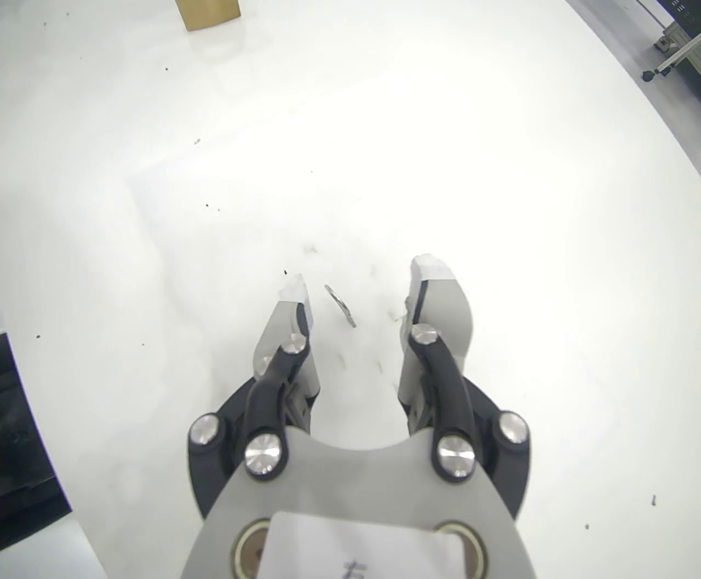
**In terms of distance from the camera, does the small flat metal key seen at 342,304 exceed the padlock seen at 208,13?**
no

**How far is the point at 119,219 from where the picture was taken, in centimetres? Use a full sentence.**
The z-distance from the camera to the point at 119,219 is 15.3 centimetres.

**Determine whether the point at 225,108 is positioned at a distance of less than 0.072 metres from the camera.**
no

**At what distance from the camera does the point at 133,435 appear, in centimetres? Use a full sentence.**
In this image, the depth of the point at 133,435 is roughly 12.9 centimetres.

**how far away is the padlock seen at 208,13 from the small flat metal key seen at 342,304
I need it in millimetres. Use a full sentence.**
Taking depth into account, the small flat metal key seen at 342,304 and the padlock seen at 208,13 are 248 millimetres apart.

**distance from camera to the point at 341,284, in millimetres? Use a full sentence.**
The point at 341,284 has a depth from the camera of 158 millimetres.

